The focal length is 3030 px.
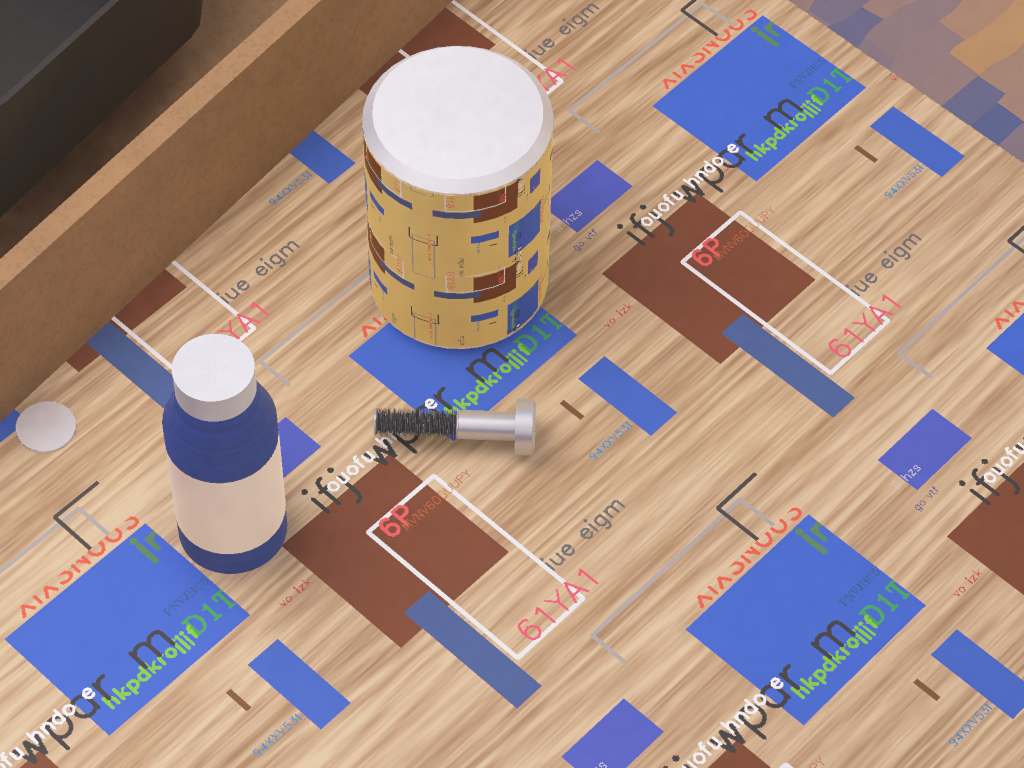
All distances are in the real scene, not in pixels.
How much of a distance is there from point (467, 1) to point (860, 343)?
24.7 cm

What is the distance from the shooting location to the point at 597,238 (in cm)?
127.5

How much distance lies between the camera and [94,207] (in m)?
1.19

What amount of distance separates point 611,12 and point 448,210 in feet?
0.72

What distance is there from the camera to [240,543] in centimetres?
116.2

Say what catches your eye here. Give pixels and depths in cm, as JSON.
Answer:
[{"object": "bottle", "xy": [224, 457], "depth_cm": 111.5}, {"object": "coin", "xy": [45, 427], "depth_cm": 121.5}]

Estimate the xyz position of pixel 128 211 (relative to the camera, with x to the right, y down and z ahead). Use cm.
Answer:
(-15.3, -6.9, 121.2)

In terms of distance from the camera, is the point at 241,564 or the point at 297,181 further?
the point at 297,181

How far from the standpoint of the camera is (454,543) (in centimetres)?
118.9

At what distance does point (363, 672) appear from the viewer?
1.16 meters

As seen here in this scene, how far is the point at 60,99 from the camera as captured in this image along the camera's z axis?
47.30 inches

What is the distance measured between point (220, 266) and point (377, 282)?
0.07 metres

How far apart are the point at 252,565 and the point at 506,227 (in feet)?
0.54

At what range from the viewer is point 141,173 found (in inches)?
47.41

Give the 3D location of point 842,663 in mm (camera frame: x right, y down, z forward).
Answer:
(126, 107, 1160)

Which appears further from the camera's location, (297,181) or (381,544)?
(297,181)

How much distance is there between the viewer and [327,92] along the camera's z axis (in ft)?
4.26

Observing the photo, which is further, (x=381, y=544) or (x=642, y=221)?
(x=642, y=221)
